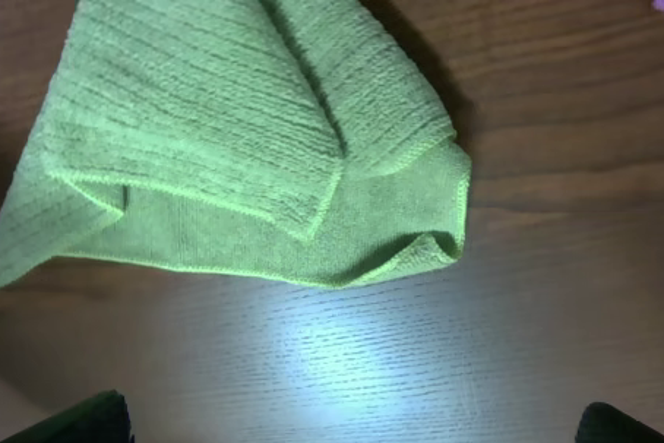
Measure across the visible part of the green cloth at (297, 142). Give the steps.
Physical size ≈ 21.9 cm
Edges: (26, 144), (452, 142)
Size in the image = √((452 − 26)² + (144 − 142)²) = 426 px
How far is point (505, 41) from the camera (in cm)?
22.5
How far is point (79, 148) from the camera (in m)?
0.235
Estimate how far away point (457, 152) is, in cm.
21.9
